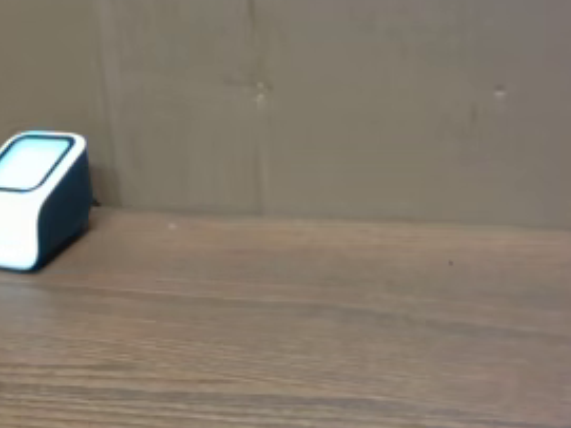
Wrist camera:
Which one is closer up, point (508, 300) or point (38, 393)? Point (38, 393)
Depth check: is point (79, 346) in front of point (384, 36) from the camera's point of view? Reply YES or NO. YES
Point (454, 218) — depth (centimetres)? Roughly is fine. 63cm
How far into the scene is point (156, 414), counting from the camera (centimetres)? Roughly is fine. 39cm
